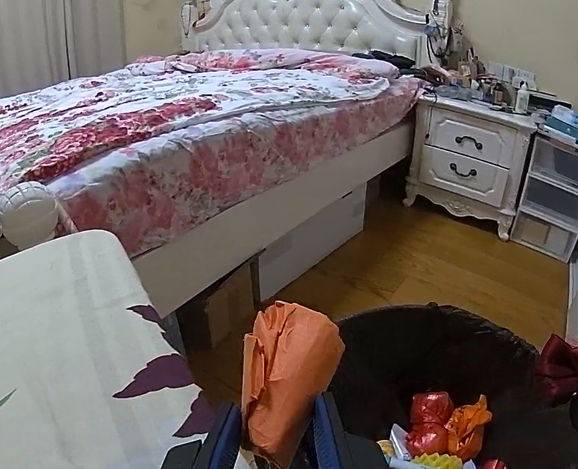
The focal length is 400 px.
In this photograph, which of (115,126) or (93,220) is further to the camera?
(115,126)

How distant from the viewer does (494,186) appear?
161.0 centimetres

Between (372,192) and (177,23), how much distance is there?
2223mm

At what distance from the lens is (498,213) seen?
5.416ft

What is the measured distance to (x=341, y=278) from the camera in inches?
54.93

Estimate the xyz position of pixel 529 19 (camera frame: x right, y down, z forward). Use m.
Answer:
(1.203, -1.174, 1.535)

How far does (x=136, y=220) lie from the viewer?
27.68 inches

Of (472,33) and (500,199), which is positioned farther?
(472,33)

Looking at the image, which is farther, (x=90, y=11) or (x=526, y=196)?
(x=90, y=11)

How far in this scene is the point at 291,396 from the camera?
111 millimetres

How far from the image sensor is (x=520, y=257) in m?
1.56

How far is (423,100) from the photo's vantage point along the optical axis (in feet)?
5.39

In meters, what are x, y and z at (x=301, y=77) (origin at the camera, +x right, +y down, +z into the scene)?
(0.052, -0.602, 1.424)

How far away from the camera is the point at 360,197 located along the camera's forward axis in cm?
158.0

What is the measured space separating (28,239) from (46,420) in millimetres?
416

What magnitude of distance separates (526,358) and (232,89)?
98.7 cm

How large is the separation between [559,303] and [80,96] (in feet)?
6.49

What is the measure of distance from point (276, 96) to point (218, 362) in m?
0.75

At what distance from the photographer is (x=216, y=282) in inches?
40.61

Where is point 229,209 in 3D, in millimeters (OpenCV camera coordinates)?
(-137, -60, 919)

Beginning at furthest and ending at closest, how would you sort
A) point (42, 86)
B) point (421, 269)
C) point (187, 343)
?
point (42, 86) > point (421, 269) > point (187, 343)

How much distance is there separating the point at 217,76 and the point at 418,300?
1.15 meters

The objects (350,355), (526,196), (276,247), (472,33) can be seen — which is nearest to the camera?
(350,355)
